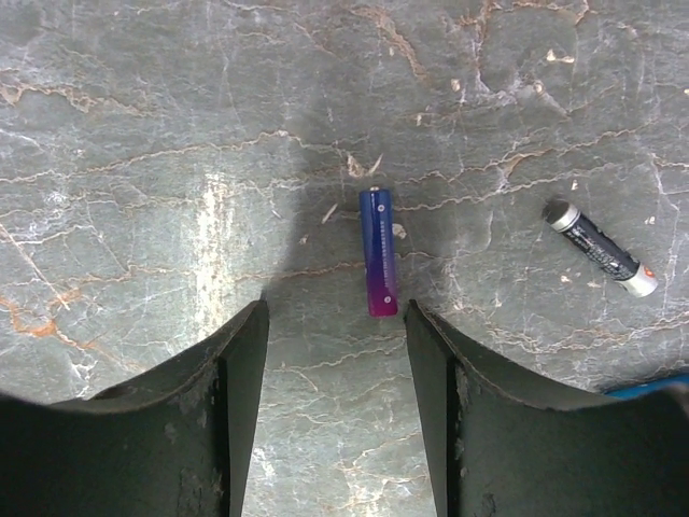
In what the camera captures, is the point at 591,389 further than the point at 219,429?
Yes

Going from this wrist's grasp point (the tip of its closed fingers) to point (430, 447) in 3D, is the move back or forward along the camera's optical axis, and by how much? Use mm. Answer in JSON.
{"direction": "back", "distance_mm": 33}

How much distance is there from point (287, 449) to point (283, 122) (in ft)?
0.405

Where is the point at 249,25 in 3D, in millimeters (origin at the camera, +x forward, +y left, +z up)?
(133, 30, 74)

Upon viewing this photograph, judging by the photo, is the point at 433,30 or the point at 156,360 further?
the point at 156,360

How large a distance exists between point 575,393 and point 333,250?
92mm

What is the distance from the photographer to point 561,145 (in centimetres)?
14.0

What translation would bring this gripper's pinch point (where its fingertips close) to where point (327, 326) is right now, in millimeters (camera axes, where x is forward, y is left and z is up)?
(5, 3, -7)

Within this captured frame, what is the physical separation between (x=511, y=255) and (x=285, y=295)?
8.2 centimetres

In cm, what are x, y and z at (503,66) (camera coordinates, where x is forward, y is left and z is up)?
(13.5, -5.2, 6.2)

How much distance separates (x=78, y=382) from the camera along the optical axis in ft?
0.525

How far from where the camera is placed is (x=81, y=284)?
5.97 inches

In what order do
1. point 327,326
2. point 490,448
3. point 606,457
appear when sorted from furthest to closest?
point 327,326 → point 490,448 → point 606,457

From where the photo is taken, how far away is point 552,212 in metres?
0.143

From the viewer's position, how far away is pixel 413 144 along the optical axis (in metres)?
0.140

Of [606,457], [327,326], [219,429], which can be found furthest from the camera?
[327,326]

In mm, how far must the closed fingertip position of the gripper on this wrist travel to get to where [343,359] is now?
21

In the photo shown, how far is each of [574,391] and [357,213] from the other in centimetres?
8.9

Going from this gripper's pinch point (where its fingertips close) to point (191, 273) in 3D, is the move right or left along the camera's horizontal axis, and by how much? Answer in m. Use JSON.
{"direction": "left", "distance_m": 0.052}

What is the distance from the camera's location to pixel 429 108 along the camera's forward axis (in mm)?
138

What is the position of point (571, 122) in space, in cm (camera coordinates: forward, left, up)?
(13.8, -7.6, 4.5)

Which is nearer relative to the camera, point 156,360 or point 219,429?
point 219,429

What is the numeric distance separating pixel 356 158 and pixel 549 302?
8.6 cm

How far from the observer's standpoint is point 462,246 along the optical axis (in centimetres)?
14.7

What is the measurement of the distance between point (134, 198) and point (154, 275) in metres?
0.028

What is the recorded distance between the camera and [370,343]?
156 millimetres

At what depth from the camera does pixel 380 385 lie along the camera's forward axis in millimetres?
159
